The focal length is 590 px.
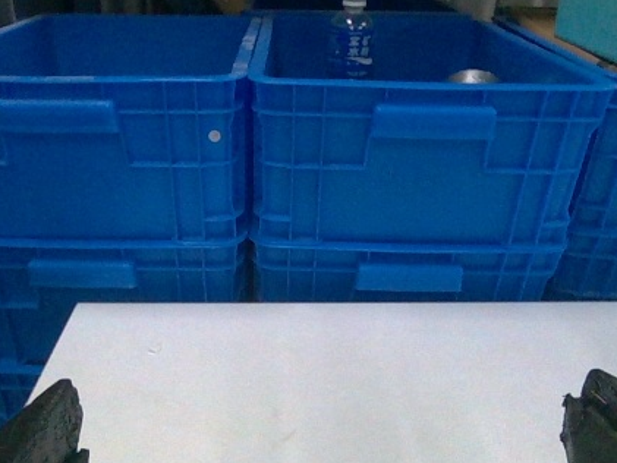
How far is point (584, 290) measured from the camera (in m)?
0.651

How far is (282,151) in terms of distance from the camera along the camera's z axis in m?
0.535

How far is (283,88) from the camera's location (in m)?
0.506

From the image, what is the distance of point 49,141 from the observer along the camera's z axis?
0.507m

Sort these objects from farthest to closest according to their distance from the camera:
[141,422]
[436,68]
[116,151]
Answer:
1. [436,68]
2. [116,151]
3. [141,422]

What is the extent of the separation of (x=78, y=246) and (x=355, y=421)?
0.304m

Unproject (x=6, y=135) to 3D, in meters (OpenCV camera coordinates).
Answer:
(-0.260, -0.083, 0.504)

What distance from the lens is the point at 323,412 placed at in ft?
1.468

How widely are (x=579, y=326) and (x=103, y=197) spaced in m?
0.456

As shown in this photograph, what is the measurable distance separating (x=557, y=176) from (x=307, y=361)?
28.5cm

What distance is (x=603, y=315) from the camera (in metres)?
0.576

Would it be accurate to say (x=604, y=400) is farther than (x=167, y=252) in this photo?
No

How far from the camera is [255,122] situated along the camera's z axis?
531mm

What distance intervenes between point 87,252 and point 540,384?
422mm

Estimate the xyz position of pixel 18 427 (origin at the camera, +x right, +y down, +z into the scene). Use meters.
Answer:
(-0.042, 0.028, 0.082)

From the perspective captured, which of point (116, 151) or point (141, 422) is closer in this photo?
point (141, 422)

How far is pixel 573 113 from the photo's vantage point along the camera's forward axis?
1.728 feet

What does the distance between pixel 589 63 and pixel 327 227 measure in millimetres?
291

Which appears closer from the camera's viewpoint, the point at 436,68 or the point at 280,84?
the point at 280,84

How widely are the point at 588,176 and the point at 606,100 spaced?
0.099m

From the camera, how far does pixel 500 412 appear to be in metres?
0.455

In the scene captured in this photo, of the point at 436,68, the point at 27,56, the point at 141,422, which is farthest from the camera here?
the point at 436,68

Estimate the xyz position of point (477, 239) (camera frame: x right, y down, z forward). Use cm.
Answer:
(16.2, 0.8, 58.1)
